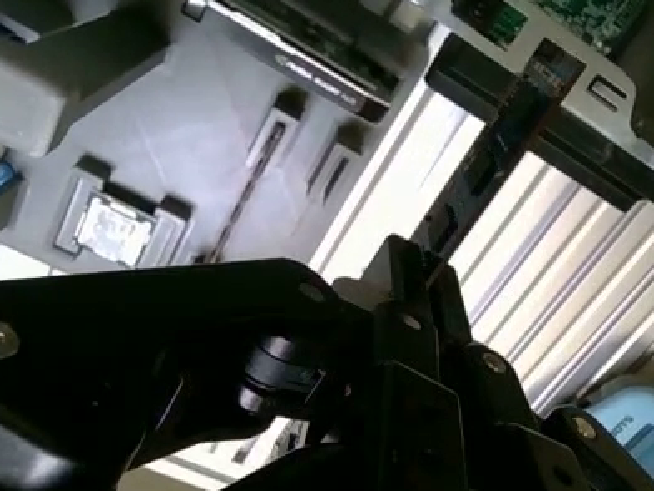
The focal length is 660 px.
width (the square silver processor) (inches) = 1.5
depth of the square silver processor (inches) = 14.4
